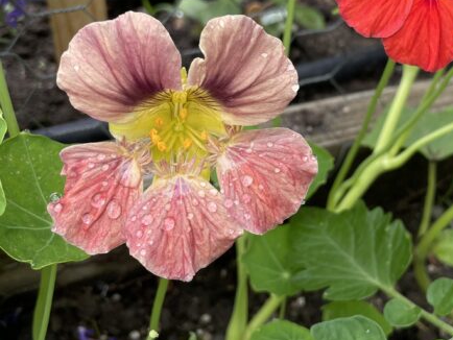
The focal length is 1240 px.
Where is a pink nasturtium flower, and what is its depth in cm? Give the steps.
Position in the image: (177, 142)
Opposite edges: (132, 252), (232, 17)
Span in pixels = sqrt((232 - 132)^2 + (252 - 17)^2) = 255 px
Real span: about 6.2 cm
Depth = focal length * real span / span in pixels = 1240 * 6.2 / 255 = 30.1 cm
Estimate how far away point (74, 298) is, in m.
0.422
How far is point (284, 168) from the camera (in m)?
0.304
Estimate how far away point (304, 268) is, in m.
0.386
